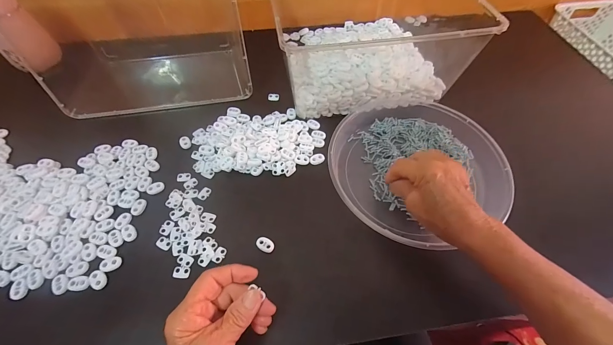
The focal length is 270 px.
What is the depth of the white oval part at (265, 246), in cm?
33.5
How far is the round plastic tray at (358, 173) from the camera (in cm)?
38.4
